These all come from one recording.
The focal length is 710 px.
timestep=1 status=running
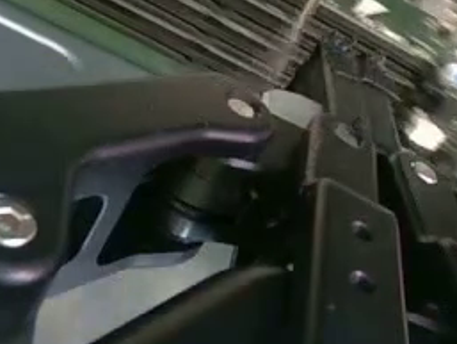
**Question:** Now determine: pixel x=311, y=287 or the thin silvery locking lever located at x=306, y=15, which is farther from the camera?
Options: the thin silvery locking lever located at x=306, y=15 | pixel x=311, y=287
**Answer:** the thin silvery locking lever located at x=306, y=15

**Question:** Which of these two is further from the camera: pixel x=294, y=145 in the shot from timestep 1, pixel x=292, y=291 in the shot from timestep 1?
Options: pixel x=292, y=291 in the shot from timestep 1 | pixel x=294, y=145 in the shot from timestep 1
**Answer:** pixel x=294, y=145 in the shot from timestep 1

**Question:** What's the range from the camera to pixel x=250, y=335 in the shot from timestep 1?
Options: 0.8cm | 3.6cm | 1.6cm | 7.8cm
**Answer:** 7.8cm

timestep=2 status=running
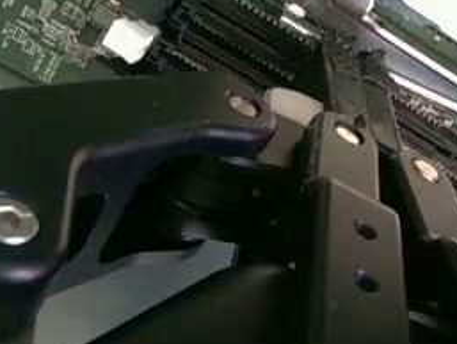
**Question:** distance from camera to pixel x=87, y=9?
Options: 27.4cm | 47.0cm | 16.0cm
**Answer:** 16.0cm

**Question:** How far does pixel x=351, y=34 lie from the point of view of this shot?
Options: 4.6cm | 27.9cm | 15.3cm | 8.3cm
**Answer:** 15.3cm

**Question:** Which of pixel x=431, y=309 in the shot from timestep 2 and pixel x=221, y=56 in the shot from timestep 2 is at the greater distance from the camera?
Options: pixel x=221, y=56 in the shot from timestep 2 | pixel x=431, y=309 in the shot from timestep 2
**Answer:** pixel x=221, y=56 in the shot from timestep 2

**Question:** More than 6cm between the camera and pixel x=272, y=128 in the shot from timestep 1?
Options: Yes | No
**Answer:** Yes

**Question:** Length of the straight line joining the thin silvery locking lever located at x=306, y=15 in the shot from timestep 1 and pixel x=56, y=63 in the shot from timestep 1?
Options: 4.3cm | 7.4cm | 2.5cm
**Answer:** 7.4cm

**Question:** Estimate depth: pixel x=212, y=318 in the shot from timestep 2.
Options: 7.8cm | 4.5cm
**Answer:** 7.8cm

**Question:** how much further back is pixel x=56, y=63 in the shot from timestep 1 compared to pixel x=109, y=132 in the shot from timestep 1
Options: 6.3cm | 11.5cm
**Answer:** 11.5cm

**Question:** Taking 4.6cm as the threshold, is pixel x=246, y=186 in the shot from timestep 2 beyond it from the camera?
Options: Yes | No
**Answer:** Yes

